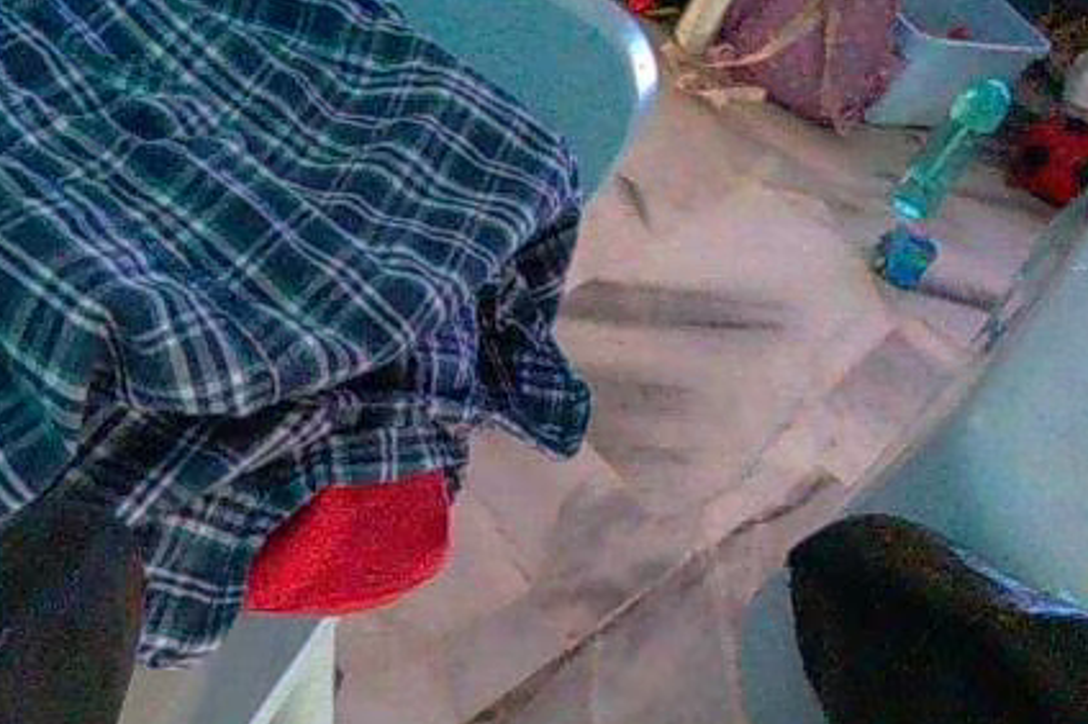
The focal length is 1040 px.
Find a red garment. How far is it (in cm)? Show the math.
Pixel: (360, 545)
Opposite edges: (254, 564), (447, 534)
Apparent size = sqrt((447 - 254)^2 + (564 - 534)^2) = 195 px
Real size ≈ 4.6 cm
Depth = focal length * real size / apparent size = 1040 * 4.6 / 195 = 24.5 cm
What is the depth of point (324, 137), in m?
0.26
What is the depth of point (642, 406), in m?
1.18
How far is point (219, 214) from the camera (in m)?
0.23
